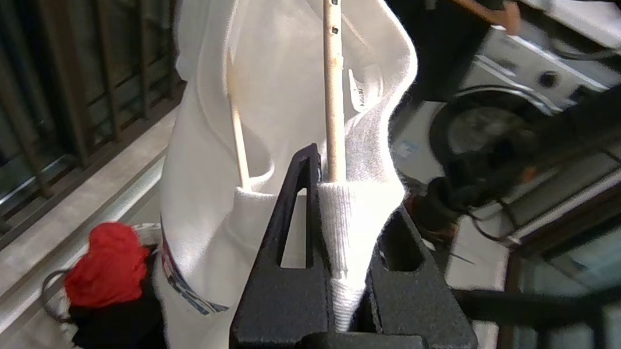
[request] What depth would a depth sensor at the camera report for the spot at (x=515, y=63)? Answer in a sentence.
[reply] It's 1129 mm away.
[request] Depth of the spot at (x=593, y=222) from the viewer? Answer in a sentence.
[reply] I'd estimate 1270 mm.
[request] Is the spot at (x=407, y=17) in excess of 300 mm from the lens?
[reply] yep
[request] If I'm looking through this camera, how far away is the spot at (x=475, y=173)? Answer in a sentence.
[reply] Its depth is about 542 mm.
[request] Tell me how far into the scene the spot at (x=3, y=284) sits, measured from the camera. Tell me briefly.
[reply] Roughly 796 mm from the viewpoint.
